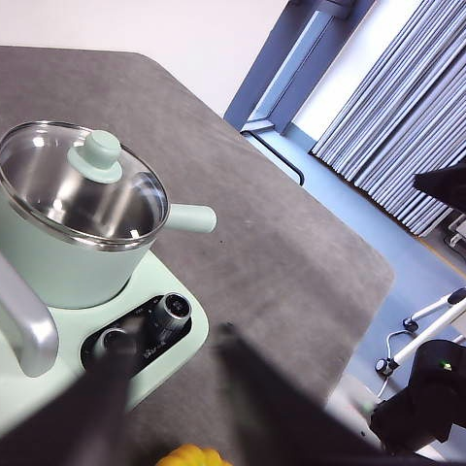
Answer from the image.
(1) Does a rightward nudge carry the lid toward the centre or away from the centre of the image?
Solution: Toward the centre.
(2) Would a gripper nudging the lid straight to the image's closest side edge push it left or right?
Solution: Left.
